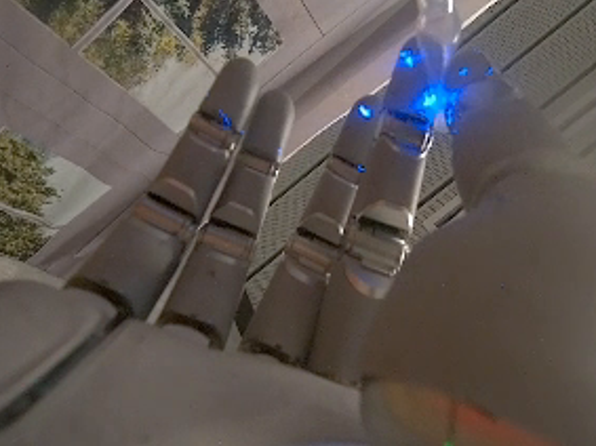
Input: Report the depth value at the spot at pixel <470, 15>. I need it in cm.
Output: 82.6 centimetres
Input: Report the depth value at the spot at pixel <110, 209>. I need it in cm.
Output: 88.8 centimetres
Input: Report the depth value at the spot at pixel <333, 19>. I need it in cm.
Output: 77.5 centimetres
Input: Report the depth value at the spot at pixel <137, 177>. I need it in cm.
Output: 86.2 centimetres
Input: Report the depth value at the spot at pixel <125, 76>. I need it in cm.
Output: 72.4 centimetres
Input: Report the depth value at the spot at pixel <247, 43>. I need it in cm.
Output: 75.1 centimetres
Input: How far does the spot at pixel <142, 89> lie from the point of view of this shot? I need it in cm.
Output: 74.7 centimetres
